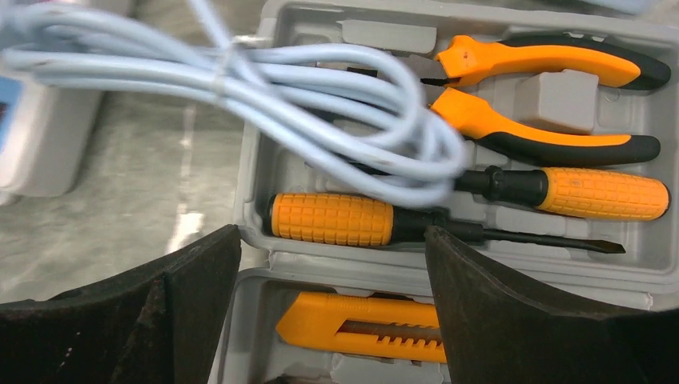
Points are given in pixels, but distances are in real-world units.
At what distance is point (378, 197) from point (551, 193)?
0.080 m

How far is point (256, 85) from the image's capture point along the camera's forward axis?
128 millimetres

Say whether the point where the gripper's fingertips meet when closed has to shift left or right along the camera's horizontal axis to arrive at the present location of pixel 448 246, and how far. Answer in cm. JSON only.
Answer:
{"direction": "right", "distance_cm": 4.0}

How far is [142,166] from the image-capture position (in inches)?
6.95

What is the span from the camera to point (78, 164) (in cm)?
17.3

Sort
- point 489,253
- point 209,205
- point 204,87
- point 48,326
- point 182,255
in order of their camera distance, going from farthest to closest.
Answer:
point 209,205
point 489,253
point 204,87
point 182,255
point 48,326

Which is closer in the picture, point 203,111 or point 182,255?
point 182,255

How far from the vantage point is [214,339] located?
0.119 metres

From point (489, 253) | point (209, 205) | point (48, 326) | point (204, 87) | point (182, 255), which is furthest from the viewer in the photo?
point (209, 205)

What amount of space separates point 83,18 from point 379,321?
15.9 centimetres

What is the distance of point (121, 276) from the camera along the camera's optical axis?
0.090 metres

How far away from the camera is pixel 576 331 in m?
0.051

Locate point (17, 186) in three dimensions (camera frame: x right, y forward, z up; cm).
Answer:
(-14.1, 14.7, 0.2)

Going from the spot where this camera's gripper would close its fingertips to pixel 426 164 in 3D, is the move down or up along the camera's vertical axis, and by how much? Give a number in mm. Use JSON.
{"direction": "up", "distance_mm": 28}

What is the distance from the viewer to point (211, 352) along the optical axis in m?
0.116

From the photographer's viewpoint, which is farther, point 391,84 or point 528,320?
point 391,84

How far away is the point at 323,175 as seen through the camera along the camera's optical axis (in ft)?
0.532

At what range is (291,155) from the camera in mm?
164

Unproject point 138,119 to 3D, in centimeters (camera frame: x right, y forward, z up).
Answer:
(-10.7, 17.9, 3.7)

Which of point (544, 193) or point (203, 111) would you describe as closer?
point (544, 193)

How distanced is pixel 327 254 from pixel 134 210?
10.5cm

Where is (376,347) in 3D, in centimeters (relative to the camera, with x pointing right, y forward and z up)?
(1.3, 14.5, -6.6)

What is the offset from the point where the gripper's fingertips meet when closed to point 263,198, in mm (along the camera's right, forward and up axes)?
(-31, 5, 15)

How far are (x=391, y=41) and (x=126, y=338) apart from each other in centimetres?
14.8

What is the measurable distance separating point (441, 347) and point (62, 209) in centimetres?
19.5

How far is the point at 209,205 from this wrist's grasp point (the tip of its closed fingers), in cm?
6.9

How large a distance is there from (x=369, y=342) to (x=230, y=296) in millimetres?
60
